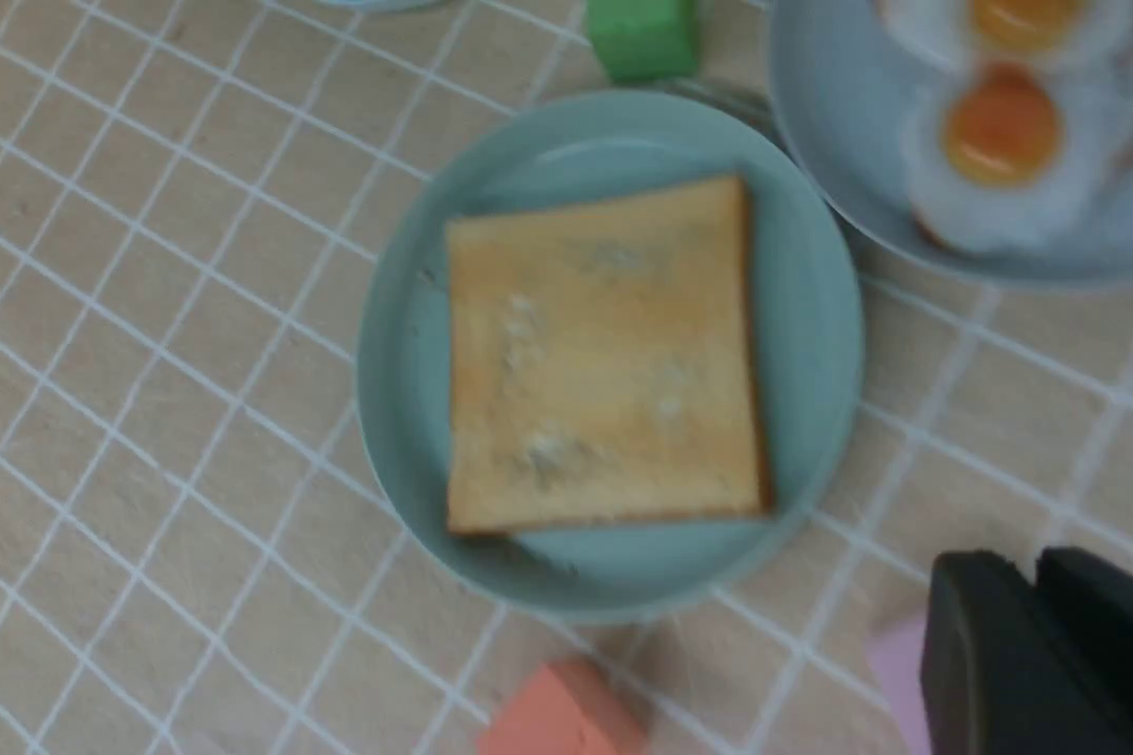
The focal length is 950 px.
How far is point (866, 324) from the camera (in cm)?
32.7
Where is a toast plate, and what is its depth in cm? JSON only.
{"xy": [611, 143], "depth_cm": 36.3}
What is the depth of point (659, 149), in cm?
35.8
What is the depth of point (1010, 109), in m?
0.315
